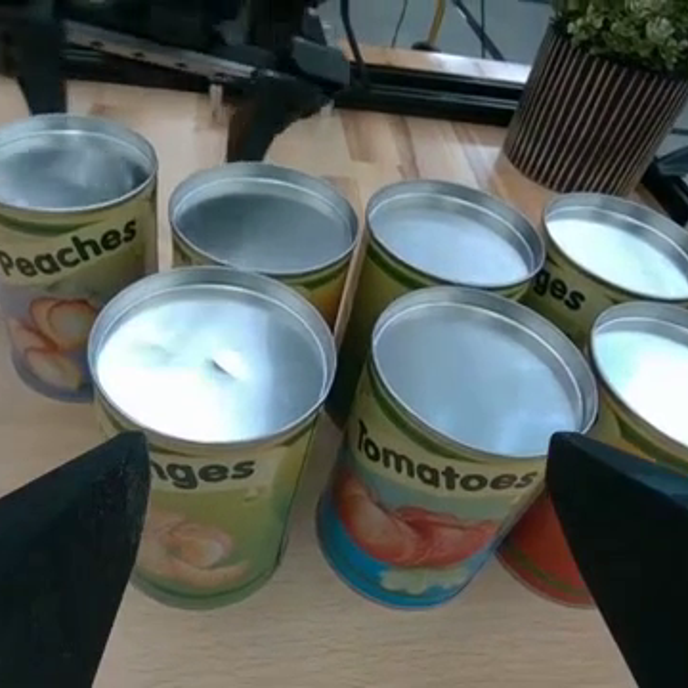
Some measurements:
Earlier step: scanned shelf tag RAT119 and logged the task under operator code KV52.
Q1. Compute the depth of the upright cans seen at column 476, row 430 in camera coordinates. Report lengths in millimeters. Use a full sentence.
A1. The distance between the lens and the upright cans seen at column 476, row 430 is 172 mm.

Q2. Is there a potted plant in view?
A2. Yes, there is a plant in a ridged pot at the top right.

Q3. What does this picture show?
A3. Several labelled food cans stand on a light wooden surface between two dark gripper fingers, with a potted plant and some dark equipment behind them.

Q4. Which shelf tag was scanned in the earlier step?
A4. RAT119

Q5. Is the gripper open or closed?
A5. It is open.

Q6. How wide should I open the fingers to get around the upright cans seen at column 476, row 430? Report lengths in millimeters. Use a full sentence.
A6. A gripper closing on the upright cans seen at column 476, row 430 needs an opening of about 65 mm.

